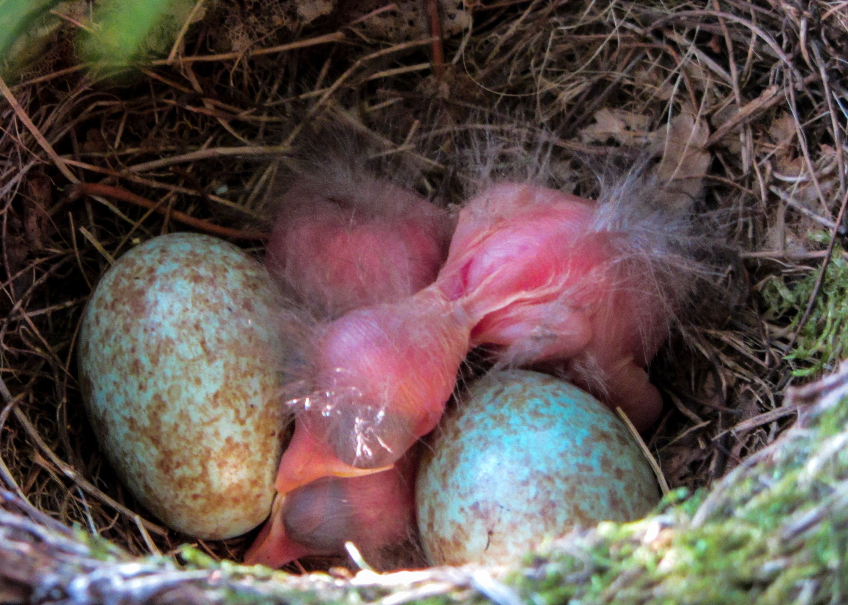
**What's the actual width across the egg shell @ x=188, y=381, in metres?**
Maybe 0.017 m.

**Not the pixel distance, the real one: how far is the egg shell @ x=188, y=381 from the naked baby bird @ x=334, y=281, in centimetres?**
About 1.8 cm.

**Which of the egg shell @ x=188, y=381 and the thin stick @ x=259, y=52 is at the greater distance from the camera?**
The thin stick, by depth.

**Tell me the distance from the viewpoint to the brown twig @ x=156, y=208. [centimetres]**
I'd say 11.7 cm.

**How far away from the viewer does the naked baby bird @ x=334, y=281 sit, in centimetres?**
11.1 cm, roughly.

